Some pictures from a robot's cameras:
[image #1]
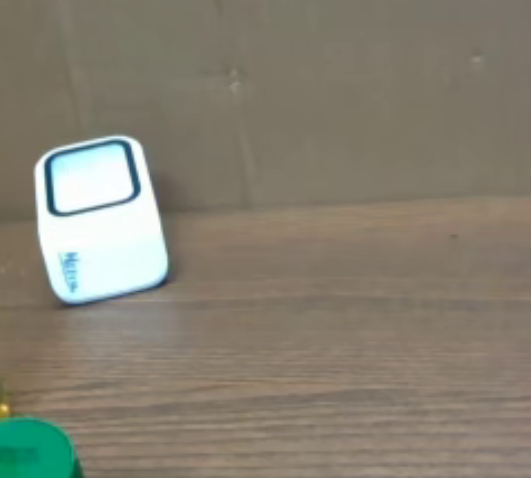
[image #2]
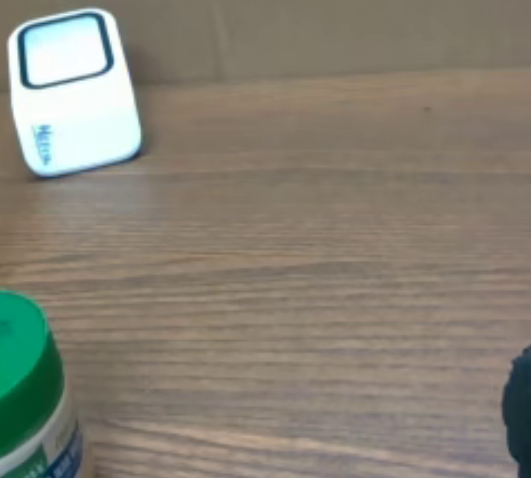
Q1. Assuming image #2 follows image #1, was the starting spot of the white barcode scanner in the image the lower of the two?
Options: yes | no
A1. yes

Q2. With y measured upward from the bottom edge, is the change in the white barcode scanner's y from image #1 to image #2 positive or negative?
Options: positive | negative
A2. positive

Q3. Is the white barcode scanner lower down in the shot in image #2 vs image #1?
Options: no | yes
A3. no

